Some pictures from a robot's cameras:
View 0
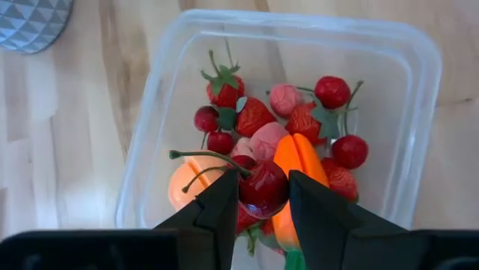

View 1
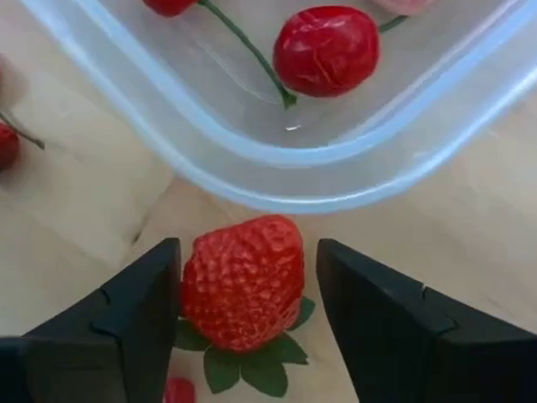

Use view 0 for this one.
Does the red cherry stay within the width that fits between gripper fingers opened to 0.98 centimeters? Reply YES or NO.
NO
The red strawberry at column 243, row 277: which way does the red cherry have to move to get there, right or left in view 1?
Left
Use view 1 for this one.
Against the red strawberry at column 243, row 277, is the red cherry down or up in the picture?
Up
